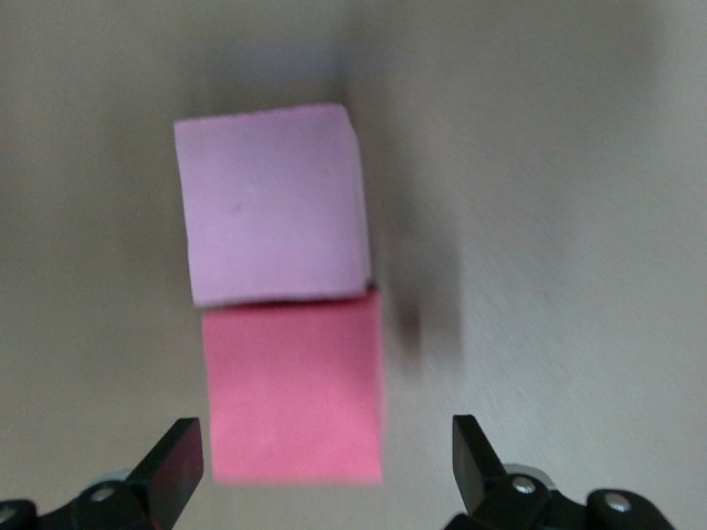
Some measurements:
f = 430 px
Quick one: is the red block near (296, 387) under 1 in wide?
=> no
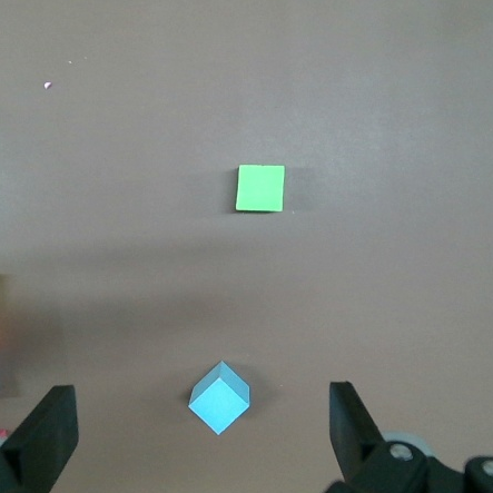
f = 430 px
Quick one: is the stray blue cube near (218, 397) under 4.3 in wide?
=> yes
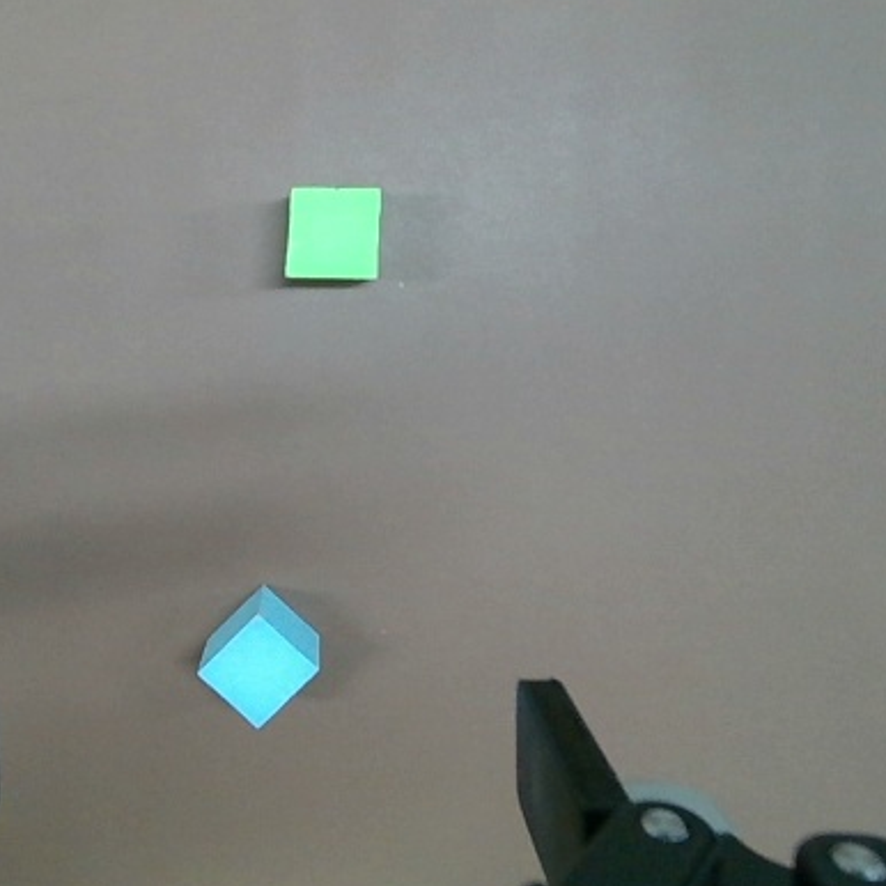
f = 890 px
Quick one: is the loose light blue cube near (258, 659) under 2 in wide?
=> no
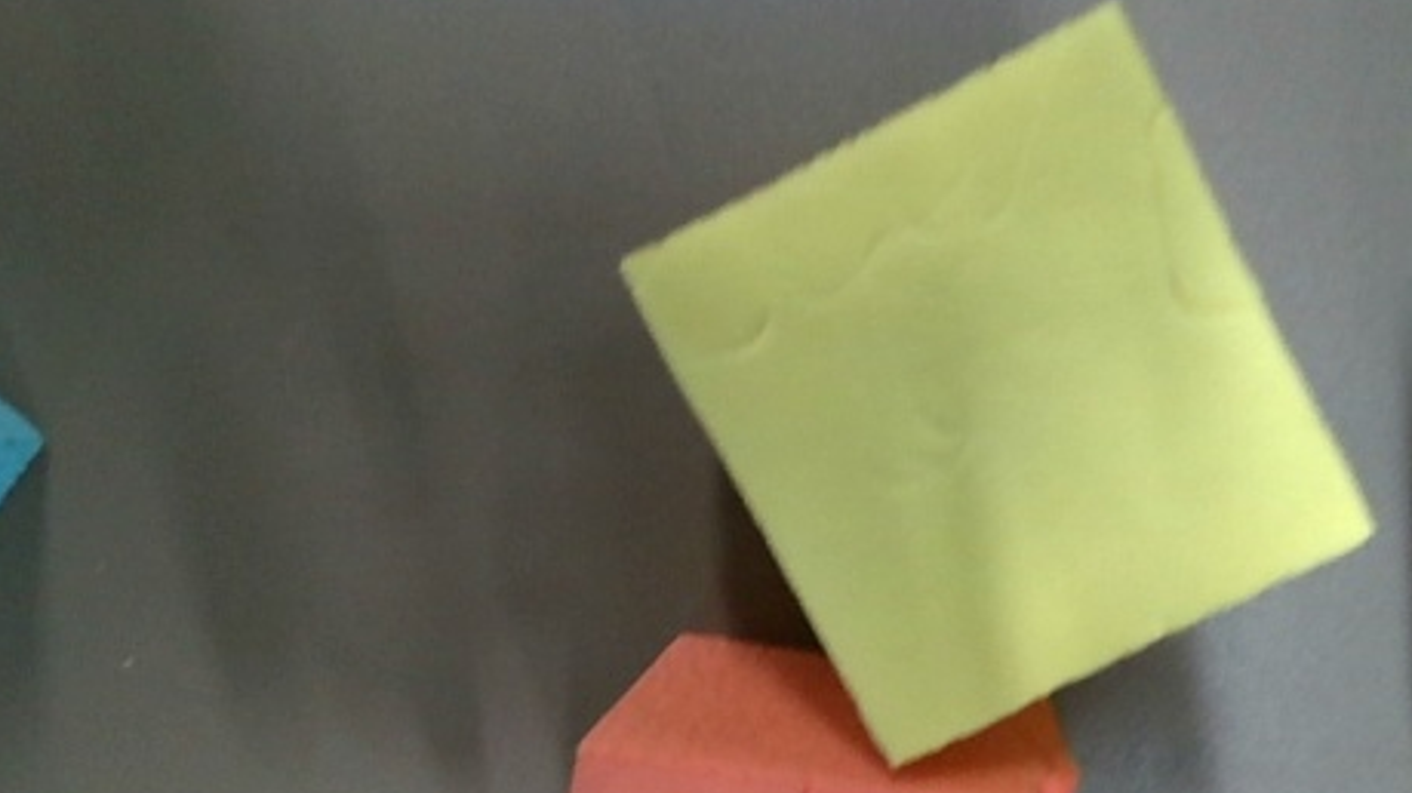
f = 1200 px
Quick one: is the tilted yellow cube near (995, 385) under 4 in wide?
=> yes
